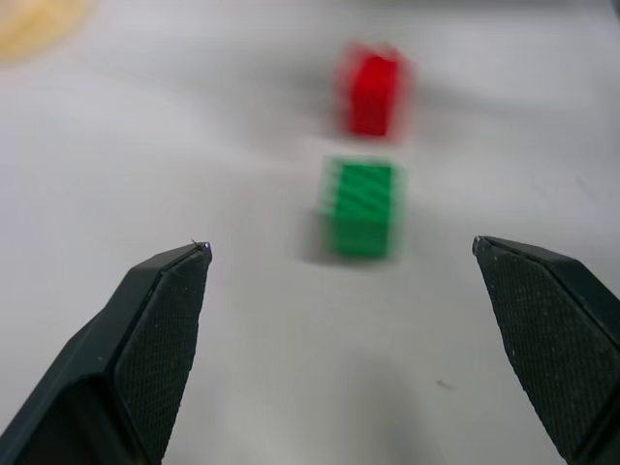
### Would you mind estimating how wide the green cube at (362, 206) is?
0.027m

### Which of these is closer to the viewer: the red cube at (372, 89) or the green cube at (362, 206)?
the green cube

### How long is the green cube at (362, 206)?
0.044m

